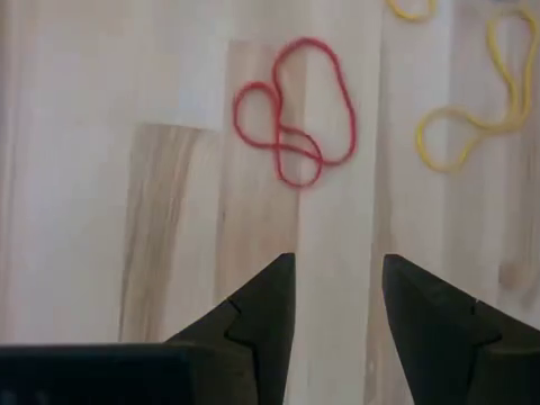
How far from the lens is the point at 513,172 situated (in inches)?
8.96

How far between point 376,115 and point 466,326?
17.0 cm

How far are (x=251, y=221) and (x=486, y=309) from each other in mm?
142

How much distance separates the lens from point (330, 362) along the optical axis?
0.20 meters

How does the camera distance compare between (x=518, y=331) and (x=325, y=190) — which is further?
(x=325, y=190)

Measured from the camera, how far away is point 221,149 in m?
0.20

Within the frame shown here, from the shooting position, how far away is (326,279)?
205 millimetres

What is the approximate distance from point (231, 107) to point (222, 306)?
143mm

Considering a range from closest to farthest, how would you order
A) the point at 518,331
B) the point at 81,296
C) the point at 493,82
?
the point at 518,331 → the point at 81,296 → the point at 493,82

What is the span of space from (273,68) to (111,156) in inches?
3.75

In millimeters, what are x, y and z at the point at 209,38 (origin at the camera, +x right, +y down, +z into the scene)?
(-31, -86, 195)

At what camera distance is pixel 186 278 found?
19.2 centimetres

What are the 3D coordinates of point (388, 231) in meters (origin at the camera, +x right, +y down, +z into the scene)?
(0.071, 0.017, 0.212)

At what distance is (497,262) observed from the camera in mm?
225

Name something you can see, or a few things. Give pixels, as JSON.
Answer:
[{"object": "red rubber band", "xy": [295, 113]}, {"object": "yellow band", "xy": [487, 126]}]

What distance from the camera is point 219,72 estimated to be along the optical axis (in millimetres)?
195

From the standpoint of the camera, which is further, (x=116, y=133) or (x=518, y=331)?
(x=116, y=133)

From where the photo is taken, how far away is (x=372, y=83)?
0.690 ft
